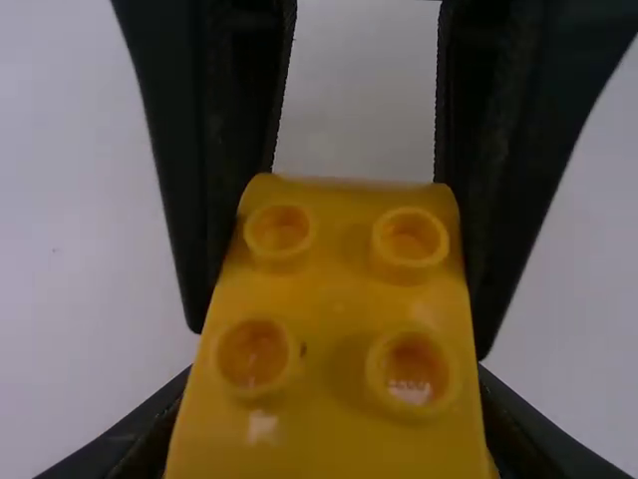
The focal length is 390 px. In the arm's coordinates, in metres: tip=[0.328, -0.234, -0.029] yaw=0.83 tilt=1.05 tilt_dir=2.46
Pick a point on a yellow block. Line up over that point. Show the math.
Yellow block: at (335, 366)
Spot straight below the gripper: (329, 384)
Gap right in the image: about 0.006 m
Gap up in the image: about -0.011 m (measured in the arm's xy plane; from this camera angle, the point appears above the landing spot)
Image right, in the arm's axes = (cos(yaw), sin(yaw)) = (cos(0.83), sin(0.83)) = (0.675, 0.738)
Image up, in the arm's axes = (-sin(yaw), cos(yaw)) = (-0.738, 0.675)
Move = gap right * image right + gap up * image up = 0.006 * (0.675, 0.738) + (-0.011) * (-0.738, 0.675) = (0.012, -0.003) m
Goal = tip + move = (0.328, -0.234) + (0.012, -0.003) = (0.340, -0.237) m
Length of the move = sqrt(0.012^2 + (-0.003)^2) = 0.012 m
Lined up to begin with (within 0.02 m)? 0.012 < 0.02, so yes
